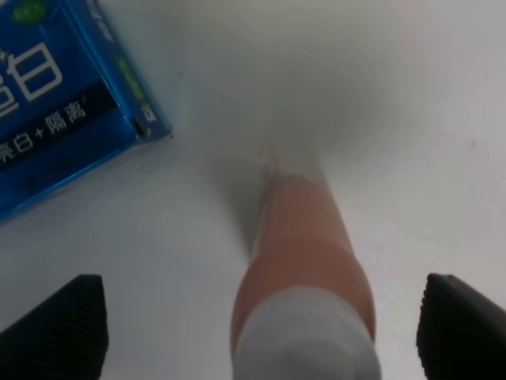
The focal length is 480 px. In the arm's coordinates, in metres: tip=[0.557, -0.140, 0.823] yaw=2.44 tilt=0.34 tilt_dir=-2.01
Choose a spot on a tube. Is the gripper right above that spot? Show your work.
Tube: pixel (304, 261)
Going straight down, the gripper lands at: (264, 310)
Offset right in the image ≈ 0.009 m
Offset up in the image ≈ 0.016 m
Image right, in the arm's axes = (cos(yaw), sin(yaw)) = (cos(2.44), sin(2.44)) = (-0.764, 0.645)
Image up, in the arm's axes = (-sin(yaw), cos(yaw)) = (-0.645, -0.764)
Move = offset right · image right + offset up · image up = 0.009 · (-0.764, 0.645) + 0.016 · (-0.645, -0.764) = (-0.017, -0.006) m
New position = tip + move = (0.557, -0.140) + (-0.017, -0.006) = (0.540, -0.146) m
Length of the move = √((-0.017)² + (-0.006)²) = 0.018 m
Lined up (within 0.02 m)? 0.018 < 0.02, so yes
